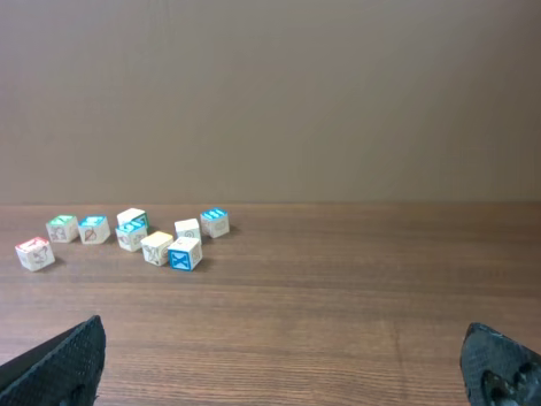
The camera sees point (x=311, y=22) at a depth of 527 mm.
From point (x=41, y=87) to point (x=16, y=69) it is 43 mm.
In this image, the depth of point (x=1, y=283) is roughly 465 mm.
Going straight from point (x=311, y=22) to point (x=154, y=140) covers 309 mm.
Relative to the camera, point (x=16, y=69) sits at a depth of 592 mm.
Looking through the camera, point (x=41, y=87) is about 601 mm away.
